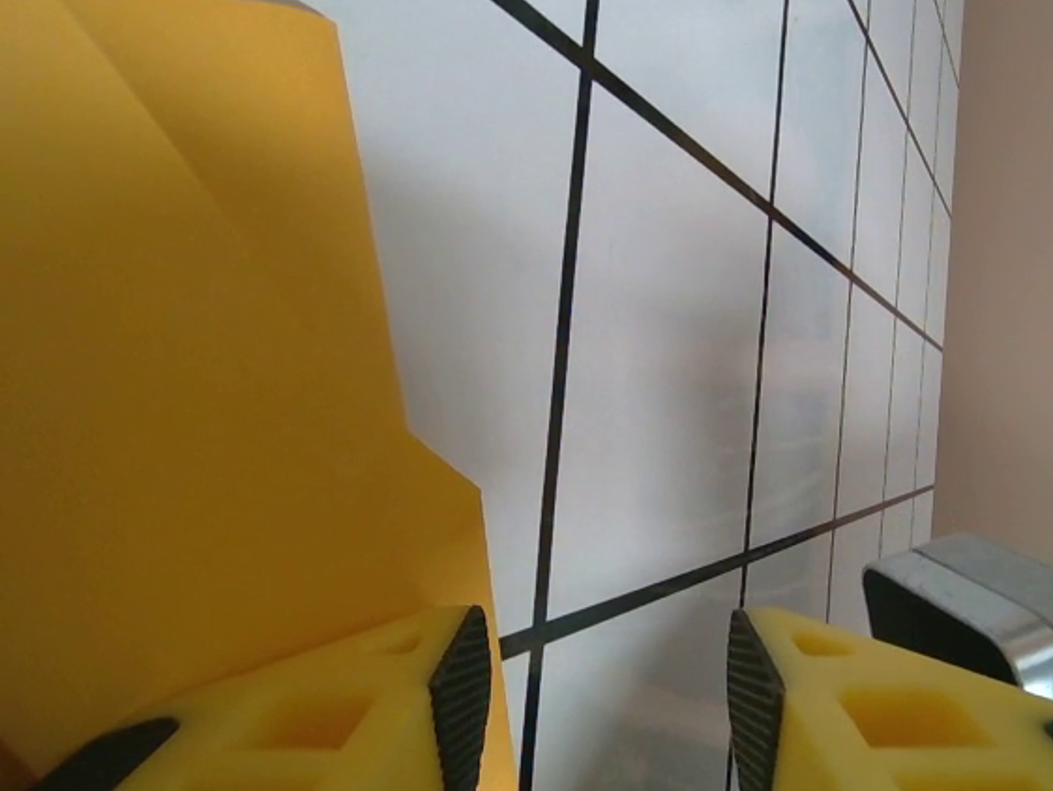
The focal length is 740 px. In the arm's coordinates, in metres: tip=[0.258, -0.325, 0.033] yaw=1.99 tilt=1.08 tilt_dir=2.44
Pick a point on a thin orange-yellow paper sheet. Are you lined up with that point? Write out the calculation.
Thin orange-yellow paper sheet: at (227, 505)
Where the gripper would land if it went straight down: (474, 605)
Offset right in the picture ~ -0.034 m
Offset up in the picture ~ 0.022 m
Picture right, in the arm's axes = (cos(yaw), sin(yaw)) = (cos(1.99), sin(1.99)) = (-0.407, 0.913)
Picture up, in the arm's axes = (-sin(yaw), cos(yaw)) = (-0.913, -0.407)
Move = offset right * picture right + offset up * picture up = -0.034 * (-0.407, 0.913) + 0.022 * (-0.913, -0.407) = (-0.006, -0.040) m
New position = tip + move = (0.258, -0.325) + (-0.006, -0.040) = (0.252, -0.365) m
Length of the move = sqrt((-0.006)**2 + (-0.040)**2) = 0.040 m
Lined up (within 0.02 m)? 0.040 >= 0.02, so no
